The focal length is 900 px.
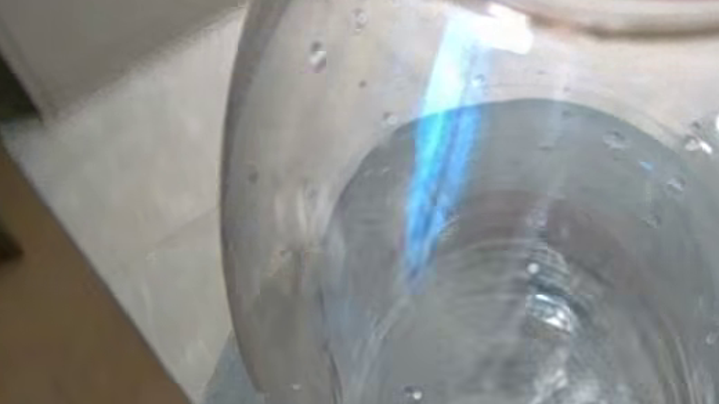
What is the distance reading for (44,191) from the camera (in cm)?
139.7

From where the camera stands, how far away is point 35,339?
125.9cm

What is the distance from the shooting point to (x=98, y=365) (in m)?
1.226

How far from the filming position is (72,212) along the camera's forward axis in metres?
1.370

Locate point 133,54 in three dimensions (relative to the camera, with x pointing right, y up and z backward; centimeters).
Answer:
(-35.1, 22.4, -148.3)

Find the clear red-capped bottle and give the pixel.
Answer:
(548, 360)

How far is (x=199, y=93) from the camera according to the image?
1.455 meters

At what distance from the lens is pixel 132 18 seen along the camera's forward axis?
1.438 meters

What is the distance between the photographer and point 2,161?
142.4 cm

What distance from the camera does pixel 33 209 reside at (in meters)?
1.370
